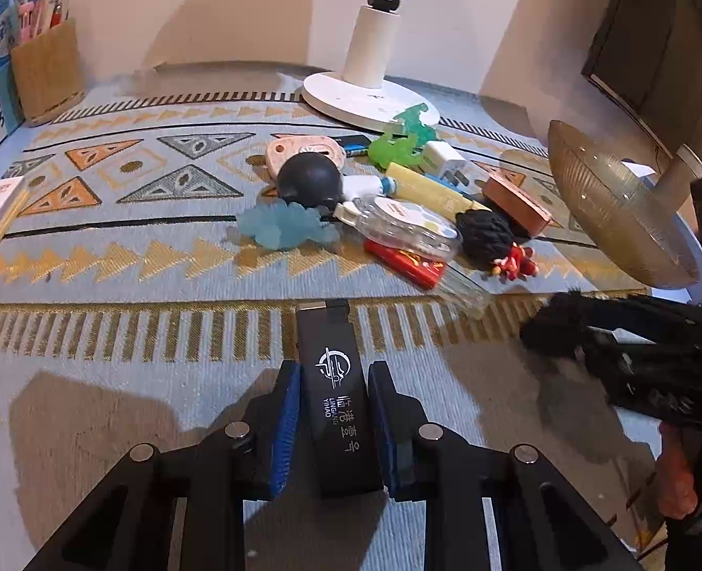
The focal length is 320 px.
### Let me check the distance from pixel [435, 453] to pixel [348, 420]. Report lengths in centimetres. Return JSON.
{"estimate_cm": 4.4}

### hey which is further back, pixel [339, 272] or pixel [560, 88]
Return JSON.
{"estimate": "pixel [560, 88]"}

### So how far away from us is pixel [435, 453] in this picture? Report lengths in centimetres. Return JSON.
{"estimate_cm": 7.1}

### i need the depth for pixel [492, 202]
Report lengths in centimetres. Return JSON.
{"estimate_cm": 22.5}

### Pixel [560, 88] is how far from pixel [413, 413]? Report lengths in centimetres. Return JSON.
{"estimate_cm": 61.2}

